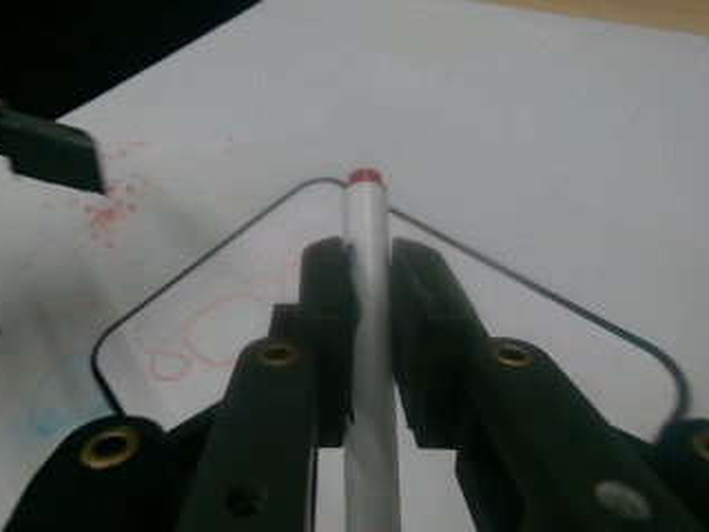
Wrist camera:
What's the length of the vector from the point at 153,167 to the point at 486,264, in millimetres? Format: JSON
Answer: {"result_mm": 240}
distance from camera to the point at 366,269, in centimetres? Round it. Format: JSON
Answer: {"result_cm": 10}
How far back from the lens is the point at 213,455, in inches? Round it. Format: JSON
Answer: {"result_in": 2}
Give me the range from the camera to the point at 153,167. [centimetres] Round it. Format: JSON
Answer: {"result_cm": 33}
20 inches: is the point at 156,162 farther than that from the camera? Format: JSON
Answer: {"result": false}
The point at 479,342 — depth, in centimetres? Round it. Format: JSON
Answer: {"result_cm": 8}
